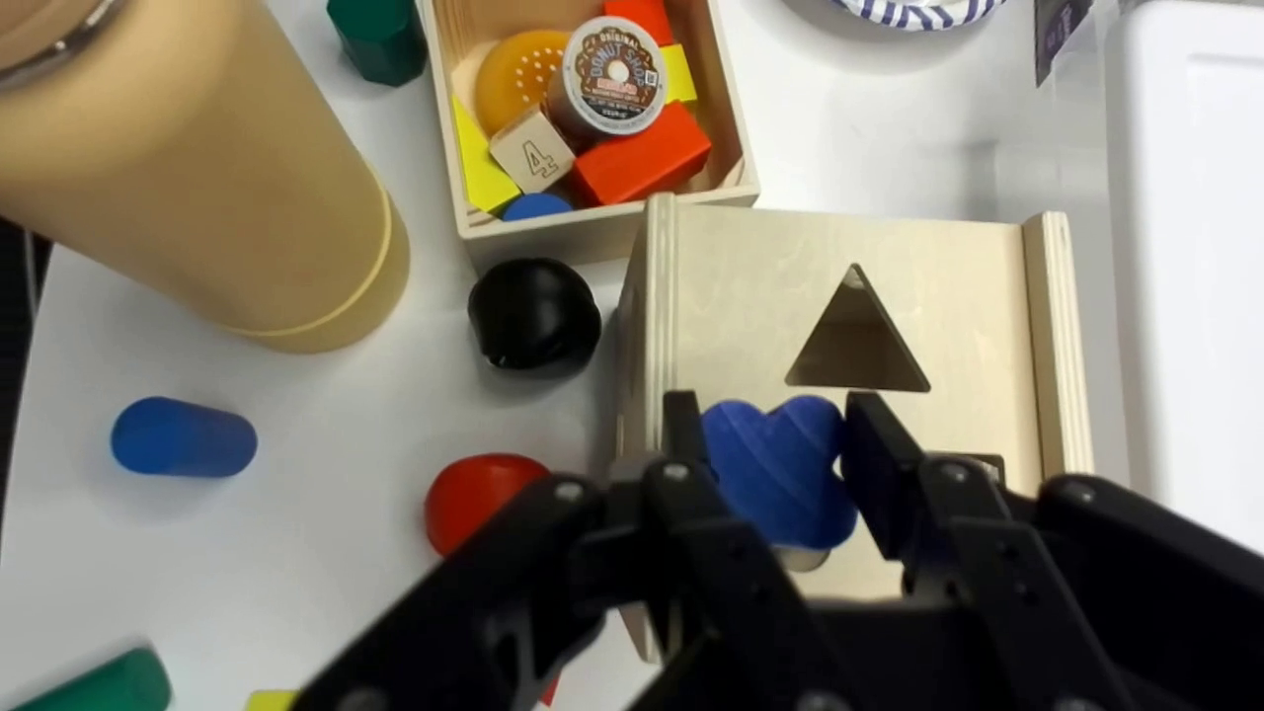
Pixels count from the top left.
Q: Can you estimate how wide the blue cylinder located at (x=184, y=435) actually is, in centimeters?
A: I'd estimate 2.9 centimetres.
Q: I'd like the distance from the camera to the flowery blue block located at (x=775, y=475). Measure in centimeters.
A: Roughly 16.7 centimetres.
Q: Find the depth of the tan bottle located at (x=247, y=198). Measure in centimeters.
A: 20.6 centimetres from the camera.
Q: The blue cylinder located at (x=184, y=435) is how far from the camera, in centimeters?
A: About 27.4 centimetres.
